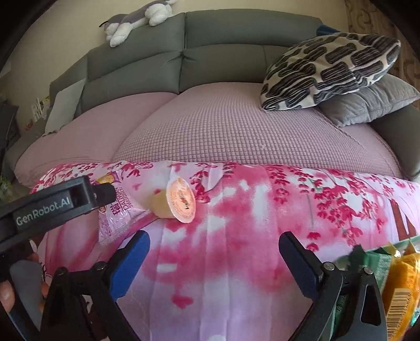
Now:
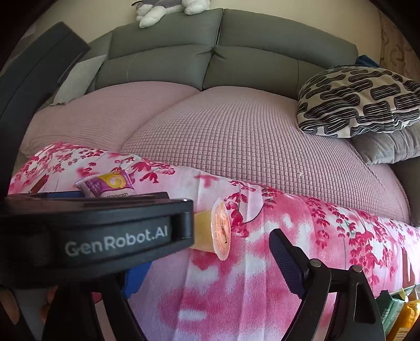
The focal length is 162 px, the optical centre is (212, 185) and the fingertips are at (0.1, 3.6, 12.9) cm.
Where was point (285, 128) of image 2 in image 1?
[248, 111]
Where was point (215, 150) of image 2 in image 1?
[186, 142]
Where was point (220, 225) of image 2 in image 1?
[178, 196]
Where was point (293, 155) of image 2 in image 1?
[255, 132]
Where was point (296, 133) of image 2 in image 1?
[259, 113]
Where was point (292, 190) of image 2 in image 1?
[257, 162]
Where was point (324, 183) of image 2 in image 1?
[290, 151]
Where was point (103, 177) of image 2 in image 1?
[98, 180]
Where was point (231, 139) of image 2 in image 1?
[199, 131]
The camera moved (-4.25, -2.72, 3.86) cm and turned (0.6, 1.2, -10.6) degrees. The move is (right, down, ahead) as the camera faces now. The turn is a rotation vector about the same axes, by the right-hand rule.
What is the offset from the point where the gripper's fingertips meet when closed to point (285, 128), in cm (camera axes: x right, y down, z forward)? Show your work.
Match in image 1: (248, 111)
Lens distortion: too large to triangulate
Depth ~ 26.9 cm
Right of the camera ~ 13.7 cm
Down from the camera ~ -10.7 cm
Offset = (right, down, depth) - fingertips = (13.7, -10.7, 26.9) - (0.1, 3.6, 12.9) = (13.6, -14.3, 14.0) cm
If I closed now, would that point be between the fingertips? no
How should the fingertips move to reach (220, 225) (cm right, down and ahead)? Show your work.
Match in image 1: (178, 196)
Lens distortion: small
With the camera's turn undone = (178, 196) rotated by (-0.6, -1.2, 10.6) degrees = (173, 191)
Disparity in x = 173 - 220 = -47 px
Pixels from centre = 173 - 212 = -39 px
Depth = (focal length * move right - pixels from centre * move ahead) / disparity = (162 * (-4.25) - (-39) * 3.86) / (-47) = (-688.5 - (-150.54)) / (-47) = -537.96 / (-47) = 11.4 cm
Right of the camera = (x - centre x) * depth / focal length = (220 - 212) * 11.4 / 162 = 0.6 cm
Down from the camera = (y - centre y) * depth / focal length = (225 - 185) * 11.4 / 162 = 2.8 cm
Offset = (right, down, depth) - fingertips = (0.6, 2.8, 11.4) - (0.1, 3.6, 12.9) = (0.5, -0.8, -1.5) cm
If I closed now, would that point be between the fingertips? maybe
